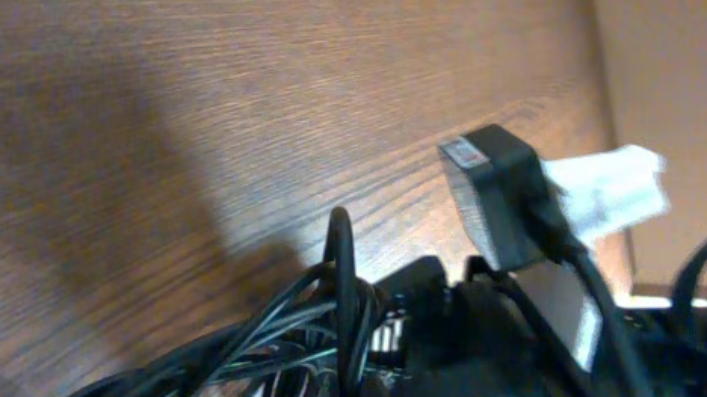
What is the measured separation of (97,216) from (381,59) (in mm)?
191

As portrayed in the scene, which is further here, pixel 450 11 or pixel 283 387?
pixel 450 11

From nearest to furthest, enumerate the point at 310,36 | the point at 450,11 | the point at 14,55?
the point at 14,55
the point at 310,36
the point at 450,11

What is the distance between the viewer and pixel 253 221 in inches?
8.21

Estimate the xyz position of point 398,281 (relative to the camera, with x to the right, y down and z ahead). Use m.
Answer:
(0.019, 0.036, 0.209)

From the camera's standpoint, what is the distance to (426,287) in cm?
20.5

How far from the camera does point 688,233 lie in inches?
31.42

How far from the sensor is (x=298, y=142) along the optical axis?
0.771ft

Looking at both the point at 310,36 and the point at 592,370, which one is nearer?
the point at 592,370

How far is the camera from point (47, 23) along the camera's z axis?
155 millimetres

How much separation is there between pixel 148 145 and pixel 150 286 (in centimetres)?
5.0

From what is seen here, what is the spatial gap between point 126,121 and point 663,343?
0.686 ft

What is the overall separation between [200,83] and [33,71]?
0.058 meters

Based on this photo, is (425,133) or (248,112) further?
(425,133)

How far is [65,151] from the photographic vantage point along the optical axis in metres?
0.154

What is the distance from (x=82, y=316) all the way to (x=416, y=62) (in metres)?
0.251

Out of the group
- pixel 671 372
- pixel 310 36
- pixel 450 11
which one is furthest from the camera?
pixel 450 11

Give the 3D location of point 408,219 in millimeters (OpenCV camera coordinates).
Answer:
(34, 13, 301)

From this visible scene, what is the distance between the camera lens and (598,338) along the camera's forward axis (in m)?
0.159

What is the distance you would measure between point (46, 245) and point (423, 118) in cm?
23.8

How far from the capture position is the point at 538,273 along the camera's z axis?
6.62 inches

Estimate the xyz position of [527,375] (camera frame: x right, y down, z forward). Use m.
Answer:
(0.056, 0.056, 0.152)

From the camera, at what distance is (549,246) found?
15.2 centimetres
